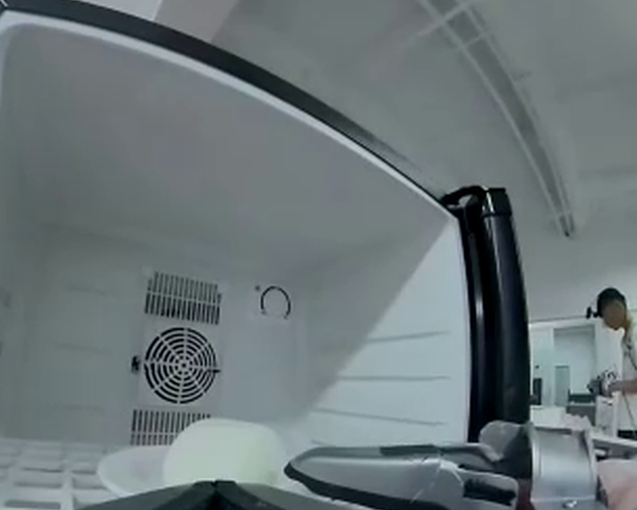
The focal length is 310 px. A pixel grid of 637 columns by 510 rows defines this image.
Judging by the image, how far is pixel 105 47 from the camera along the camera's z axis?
0.128 meters

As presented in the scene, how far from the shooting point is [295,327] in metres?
0.402

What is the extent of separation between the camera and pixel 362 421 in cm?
30.9

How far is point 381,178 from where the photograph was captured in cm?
25.5

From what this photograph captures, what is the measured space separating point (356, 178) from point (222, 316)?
20.0 centimetres

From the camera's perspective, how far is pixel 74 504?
0.084m

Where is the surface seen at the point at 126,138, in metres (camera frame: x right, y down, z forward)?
(-0.116, -0.082, 0.179)

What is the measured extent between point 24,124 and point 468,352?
364 mm

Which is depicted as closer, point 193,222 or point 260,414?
point 193,222

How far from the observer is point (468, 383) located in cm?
26.0

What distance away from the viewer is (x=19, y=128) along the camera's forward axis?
0.433 feet

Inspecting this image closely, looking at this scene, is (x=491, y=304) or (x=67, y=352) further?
(x=491, y=304)

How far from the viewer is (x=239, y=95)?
17.4cm

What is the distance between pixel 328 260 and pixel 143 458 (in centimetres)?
29.2

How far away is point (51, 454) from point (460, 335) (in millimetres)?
346

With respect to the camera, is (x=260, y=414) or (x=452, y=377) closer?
(x=452, y=377)

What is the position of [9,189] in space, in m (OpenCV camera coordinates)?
(-0.190, -0.057, 0.143)

